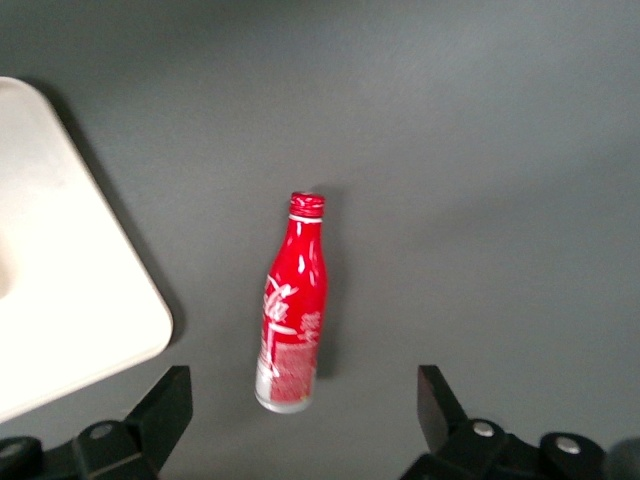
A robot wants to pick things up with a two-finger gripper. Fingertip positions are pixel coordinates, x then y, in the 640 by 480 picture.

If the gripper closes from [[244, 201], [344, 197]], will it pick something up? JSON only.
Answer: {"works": false, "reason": "off_balance"}

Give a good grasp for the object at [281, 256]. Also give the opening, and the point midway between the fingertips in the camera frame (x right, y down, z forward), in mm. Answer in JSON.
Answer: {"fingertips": [[253, 293], [337, 304]], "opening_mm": 72, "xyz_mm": [-25, 50, 331]}

